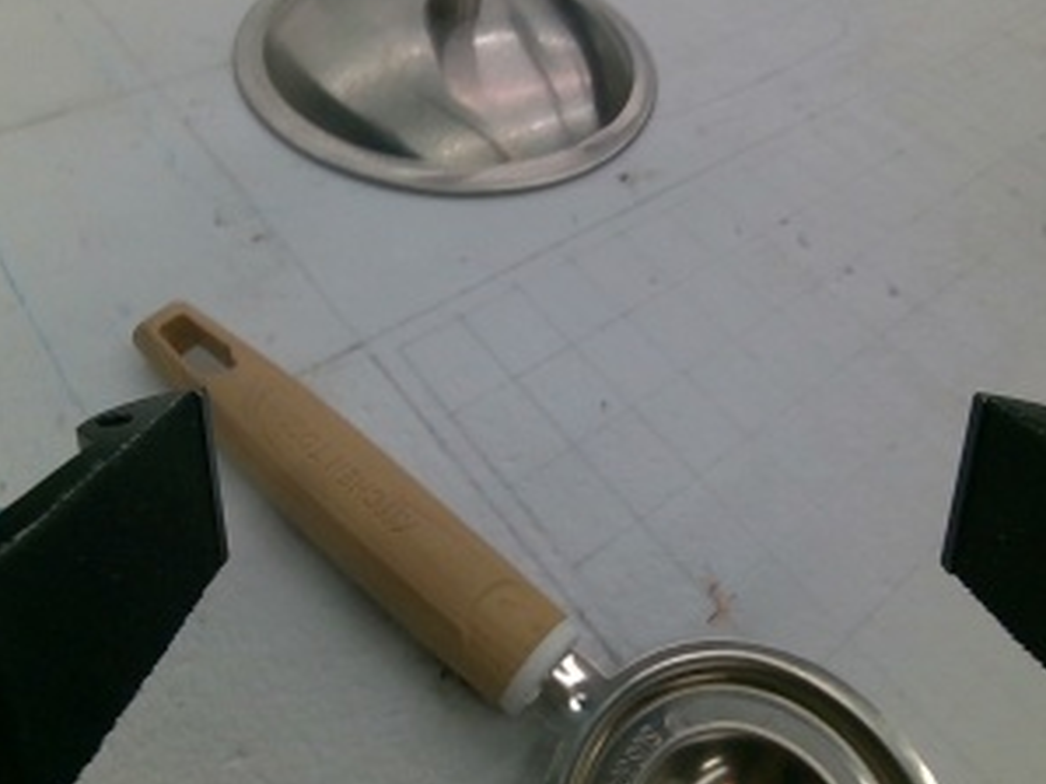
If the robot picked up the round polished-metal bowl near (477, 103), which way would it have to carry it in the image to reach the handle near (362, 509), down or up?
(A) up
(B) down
B
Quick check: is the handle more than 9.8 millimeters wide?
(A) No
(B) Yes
B
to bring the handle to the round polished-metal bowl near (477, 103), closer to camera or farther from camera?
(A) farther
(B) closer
A
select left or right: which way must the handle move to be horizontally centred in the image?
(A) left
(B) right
B
